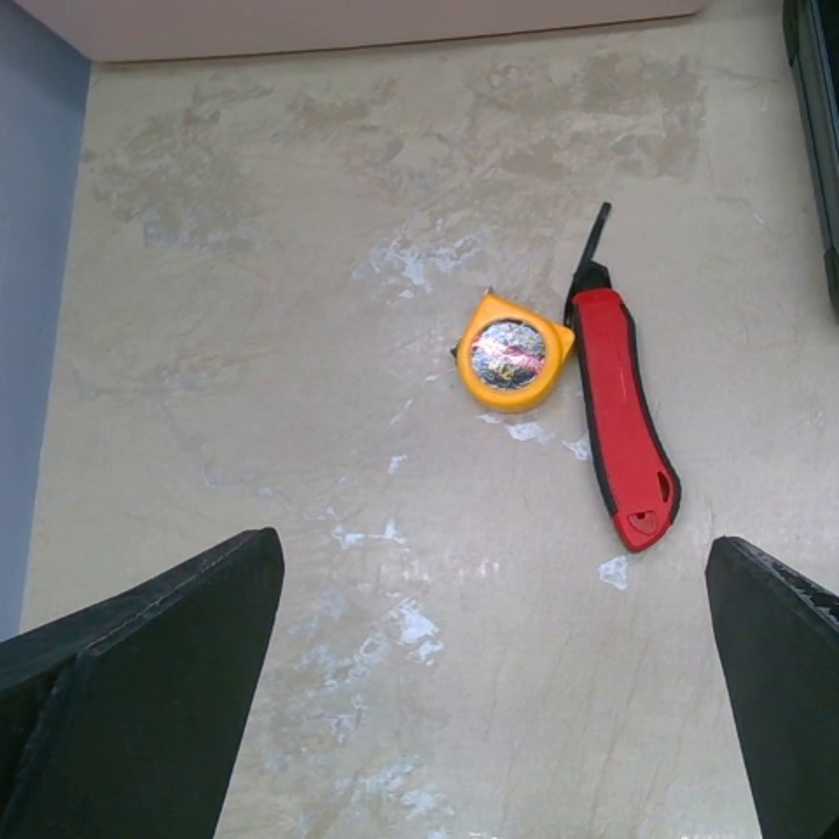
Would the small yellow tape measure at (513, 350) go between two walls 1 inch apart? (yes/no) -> no
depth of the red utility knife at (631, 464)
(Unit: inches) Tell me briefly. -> Roughly 15.3 inches from the viewpoint.
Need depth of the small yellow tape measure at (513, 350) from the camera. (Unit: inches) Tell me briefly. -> 16.0 inches or so.
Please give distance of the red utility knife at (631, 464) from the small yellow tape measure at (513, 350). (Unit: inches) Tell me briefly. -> Approximately 3.4 inches.
